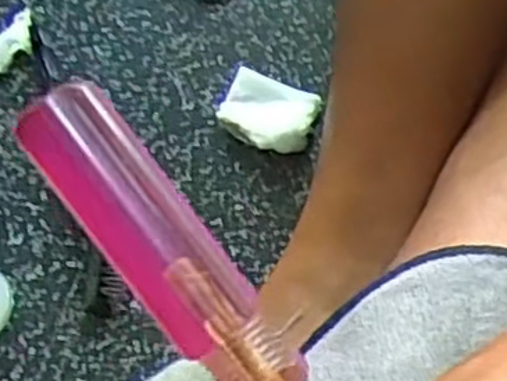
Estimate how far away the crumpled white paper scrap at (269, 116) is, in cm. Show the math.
Opposite edges: (224, 97), (312, 132)
Real span: about 5.3 cm
Span in pixels = sqrt((312 - 224)^2 + (132 - 97)^2) = 95 px
Focal length: about 920 px
Depth = focal length * real span / span in pixels = 920 * 5.3 / 95 = 51.3 cm
